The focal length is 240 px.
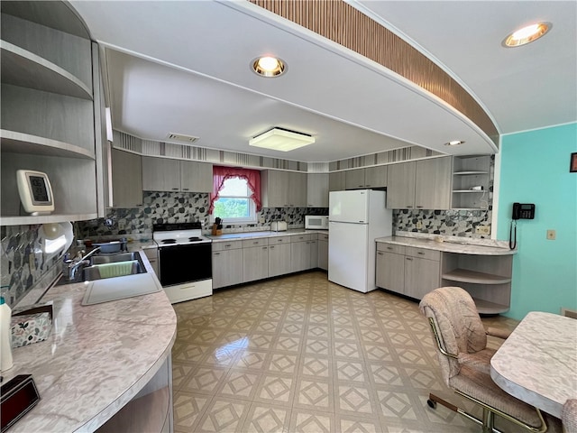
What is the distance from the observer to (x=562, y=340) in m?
1.32

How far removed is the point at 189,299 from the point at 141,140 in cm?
240

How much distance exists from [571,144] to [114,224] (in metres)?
5.75

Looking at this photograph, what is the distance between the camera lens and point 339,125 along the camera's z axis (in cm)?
281

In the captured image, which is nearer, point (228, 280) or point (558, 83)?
point (558, 83)

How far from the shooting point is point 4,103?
99cm

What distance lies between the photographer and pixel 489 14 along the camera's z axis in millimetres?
1170

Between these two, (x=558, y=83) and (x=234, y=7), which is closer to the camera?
(x=234, y=7)

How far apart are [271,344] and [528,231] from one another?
3361mm

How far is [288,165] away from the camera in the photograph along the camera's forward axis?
16.2 ft

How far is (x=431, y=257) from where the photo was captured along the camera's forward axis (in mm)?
3303

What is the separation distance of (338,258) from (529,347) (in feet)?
9.85

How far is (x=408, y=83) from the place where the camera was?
143 cm

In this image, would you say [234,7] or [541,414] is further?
[541,414]

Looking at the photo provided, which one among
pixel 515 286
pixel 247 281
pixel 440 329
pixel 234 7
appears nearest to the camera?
pixel 234 7

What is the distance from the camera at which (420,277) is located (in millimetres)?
3408

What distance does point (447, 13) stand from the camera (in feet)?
3.84

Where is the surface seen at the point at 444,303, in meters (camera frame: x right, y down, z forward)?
(1.02, 0.57, 1.58)

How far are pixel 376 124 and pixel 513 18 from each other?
108 centimetres

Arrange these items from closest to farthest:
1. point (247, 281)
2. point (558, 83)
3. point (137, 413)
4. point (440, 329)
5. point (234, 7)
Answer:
point (234, 7) → point (137, 413) → point (440, 329) → point (558, 83) → point (247, 281)

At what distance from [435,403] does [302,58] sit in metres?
2.41

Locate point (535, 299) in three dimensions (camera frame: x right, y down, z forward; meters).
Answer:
(3.01, 1.01, 2.94)

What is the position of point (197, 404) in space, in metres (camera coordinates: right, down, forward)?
(-0.65, 1.36, 1.74)
